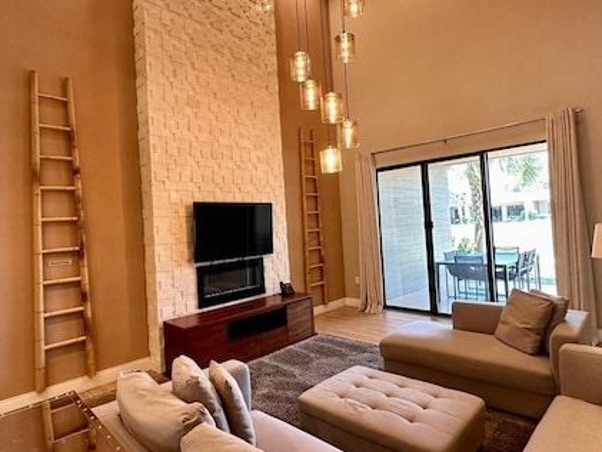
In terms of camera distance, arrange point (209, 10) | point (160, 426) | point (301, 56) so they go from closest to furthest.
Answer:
point (160, 426) < point (301, 56) < point (209, 10)

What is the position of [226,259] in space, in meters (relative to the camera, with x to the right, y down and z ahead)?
(-0.88, 0.38, 4.40)

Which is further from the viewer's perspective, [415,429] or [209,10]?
[209,10]

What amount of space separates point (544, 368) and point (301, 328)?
2.62 metres

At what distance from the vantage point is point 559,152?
4.25m

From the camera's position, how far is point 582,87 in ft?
13.7

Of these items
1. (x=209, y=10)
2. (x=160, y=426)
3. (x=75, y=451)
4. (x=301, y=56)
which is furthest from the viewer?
(x=209, y=10)

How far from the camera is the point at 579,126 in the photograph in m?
4.22

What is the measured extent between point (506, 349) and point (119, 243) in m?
3.50

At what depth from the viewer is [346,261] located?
638 centimetres

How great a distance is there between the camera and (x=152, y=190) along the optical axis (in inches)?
150

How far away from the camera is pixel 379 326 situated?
5103mm

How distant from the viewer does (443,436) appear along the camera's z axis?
1877mm

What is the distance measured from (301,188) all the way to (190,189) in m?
2.04

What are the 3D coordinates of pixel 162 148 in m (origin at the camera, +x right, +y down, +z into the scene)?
(-1.46, -0.82, 3.88)

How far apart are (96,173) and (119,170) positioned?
0.74ft

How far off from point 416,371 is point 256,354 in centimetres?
173

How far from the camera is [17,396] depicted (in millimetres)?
3112

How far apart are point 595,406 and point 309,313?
10.2 feet

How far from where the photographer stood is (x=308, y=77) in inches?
107

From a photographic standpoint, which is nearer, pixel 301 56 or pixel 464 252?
pixel 301 56

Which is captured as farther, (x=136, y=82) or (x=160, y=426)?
(x=136, y=82)

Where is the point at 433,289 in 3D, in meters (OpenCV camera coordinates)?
(1.88, 0.90, 5.57)
